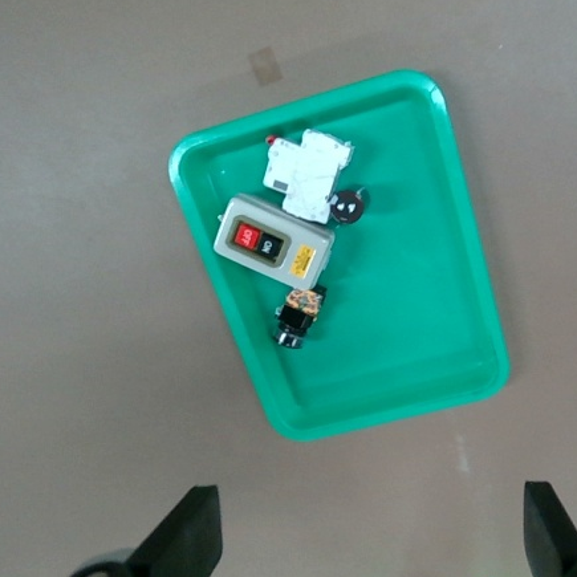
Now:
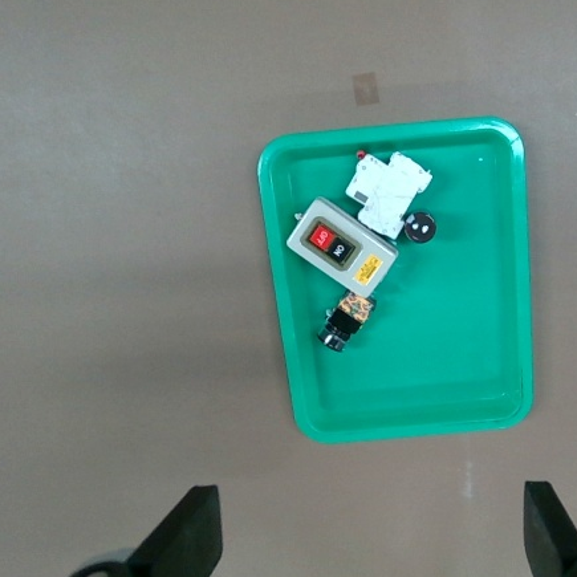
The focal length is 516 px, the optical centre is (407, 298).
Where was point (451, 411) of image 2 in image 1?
[428, 389]
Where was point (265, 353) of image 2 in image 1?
[229, 360]
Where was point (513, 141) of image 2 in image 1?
[431, 92]
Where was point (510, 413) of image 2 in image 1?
[488, 382]
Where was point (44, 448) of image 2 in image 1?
[44, 484]
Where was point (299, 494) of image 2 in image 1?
[295, 491]
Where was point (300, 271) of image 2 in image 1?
[241, 272]
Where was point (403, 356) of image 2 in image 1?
[368, 340]
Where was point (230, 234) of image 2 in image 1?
[164, 247]
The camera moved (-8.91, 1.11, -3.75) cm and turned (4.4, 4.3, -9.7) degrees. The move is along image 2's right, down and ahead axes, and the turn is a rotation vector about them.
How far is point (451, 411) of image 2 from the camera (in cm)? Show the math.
In image 1: (428, 389)
Lens distortion: small
Corrected for the turn = (428, 389) rotated by (-4.4, -4.3, 9.7) degrees = (370, 429)
Parallax in x = 370 - 451 = -81 px
Pixels from centre = 370 - 407 = -37 px
Depth = (focal length * move right - pixels from centre * move ahead) / parallax = (516 * (-8.91) - (-37) * (-3.75)) / (-81) = (-4597.56 - 138.75) / (-81) = -4736.31 / (-81) = 58.5 cm
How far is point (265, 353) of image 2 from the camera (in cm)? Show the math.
In image 1: (229, 360)
Lens distortion: small
Corrected for the turn = (229, 360) rotated by (-4.4, -4.3, 9.7) degrees = (171, 367)
Parallax in x = 171 - 265 = -94 px
Pixels from centre = 171 - 407 = -236 px
Depth = (focal length * move right - pixels from centre * move ahead) / parallax = (516 * (-8.91) - (-236) * (-3.75)) / (-94) = (-4597.56 - 885) / (-94) = -5482.56 / (-94) = 58.3 cm
